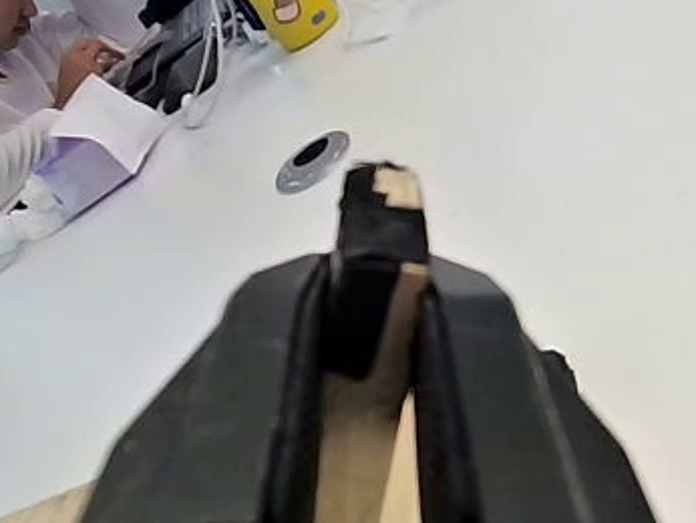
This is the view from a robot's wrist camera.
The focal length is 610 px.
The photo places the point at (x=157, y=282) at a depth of 36 cm.
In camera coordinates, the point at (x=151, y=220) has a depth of 44 cm.
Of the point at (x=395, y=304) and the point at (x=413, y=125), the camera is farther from the point at (x=413, y=125).
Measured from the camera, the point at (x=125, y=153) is 57 cm away.
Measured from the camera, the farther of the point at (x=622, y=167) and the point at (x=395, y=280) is the point at (x=622, y=167).
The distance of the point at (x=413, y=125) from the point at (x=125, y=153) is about 35 cm.
